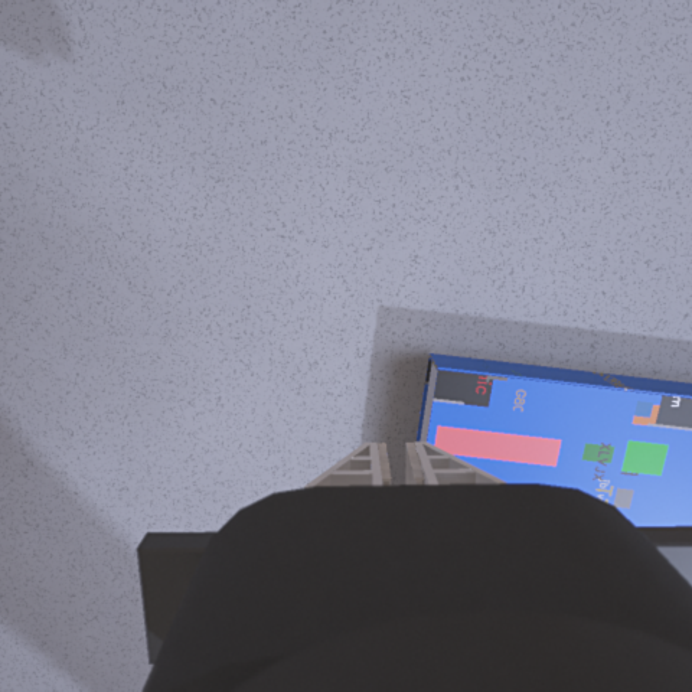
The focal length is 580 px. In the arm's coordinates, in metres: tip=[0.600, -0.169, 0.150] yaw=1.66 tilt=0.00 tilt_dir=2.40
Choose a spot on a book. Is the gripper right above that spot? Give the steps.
Book: at (633, 451)
Where the gripper would land: (371, 339)
Error right in the picture ~ 0.126 m
Error up in the picture ~ -0.051 m
Picture right, in the arm's axes = (cos(yaw), sin(yaw)) = (cos(1.66), sin(1.66)) = (-0.089, 0.996)
Picture up, in the arm's axes = (-sin(yaw), cos(yaw)) = (-0.996, -0.089)
Move = error right * picture right + error up * picture up = 0.126 * (-0.089, 0.996) + (-0.051) * (-0.996, -0.089) = (0.040, 0.130) m
Goal = tip + move = (0.600, -0.169) + (0.040, 0.130) = (0.640, -0.039) m
Distance to move = sqrt(0.040**2 + 0.130**2) = 0.136 m
Lined up (within 0.02 m)? 0.136 >= 0.02, so no
